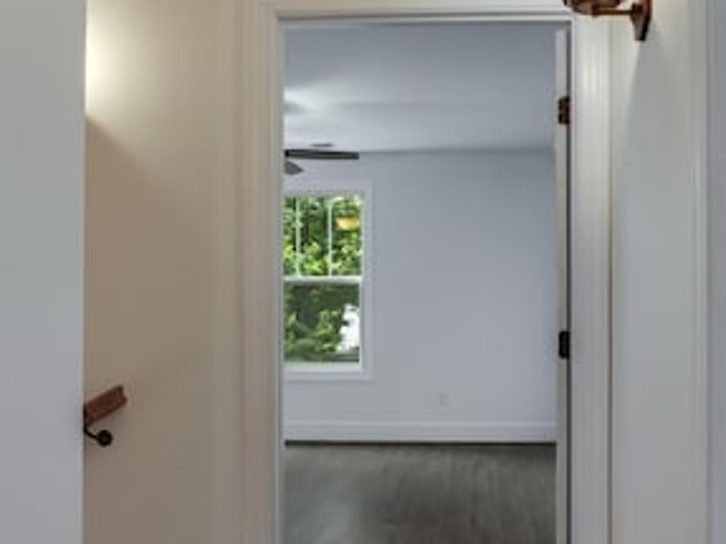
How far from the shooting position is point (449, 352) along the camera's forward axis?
631cm

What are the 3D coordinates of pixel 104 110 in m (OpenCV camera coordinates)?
(-0.79, -0.50, 2.41)

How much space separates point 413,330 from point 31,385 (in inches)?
209

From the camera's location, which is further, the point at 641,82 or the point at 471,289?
the point at 471,289

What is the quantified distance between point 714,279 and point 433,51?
270 cm

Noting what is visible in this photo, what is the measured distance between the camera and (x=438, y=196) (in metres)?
6.31

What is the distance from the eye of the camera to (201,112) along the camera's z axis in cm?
237

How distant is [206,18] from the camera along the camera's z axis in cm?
238

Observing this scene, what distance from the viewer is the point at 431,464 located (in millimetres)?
5526

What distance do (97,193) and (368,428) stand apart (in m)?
4.33

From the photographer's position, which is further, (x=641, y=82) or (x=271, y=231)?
(x=271, y=231)

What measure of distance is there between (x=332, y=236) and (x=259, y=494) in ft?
14.2

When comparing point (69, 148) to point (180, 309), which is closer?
point (69, 148)

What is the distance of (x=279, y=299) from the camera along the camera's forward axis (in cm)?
234

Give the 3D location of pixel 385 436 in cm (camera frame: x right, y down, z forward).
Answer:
(21, 140, 631)

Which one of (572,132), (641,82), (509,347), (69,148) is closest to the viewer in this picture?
(69,148)

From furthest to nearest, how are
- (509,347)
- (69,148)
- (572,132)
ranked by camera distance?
1. (509,347)
2. (572,132)
3. (69,148)

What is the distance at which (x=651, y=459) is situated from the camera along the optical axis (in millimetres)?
1628

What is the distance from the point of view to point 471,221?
6270 millimetres

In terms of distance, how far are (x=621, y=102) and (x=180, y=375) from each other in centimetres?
155

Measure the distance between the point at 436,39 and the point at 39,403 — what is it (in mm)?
2741

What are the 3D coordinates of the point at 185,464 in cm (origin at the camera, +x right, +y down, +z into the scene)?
(-54, 59, 236)

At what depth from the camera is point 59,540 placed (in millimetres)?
1221
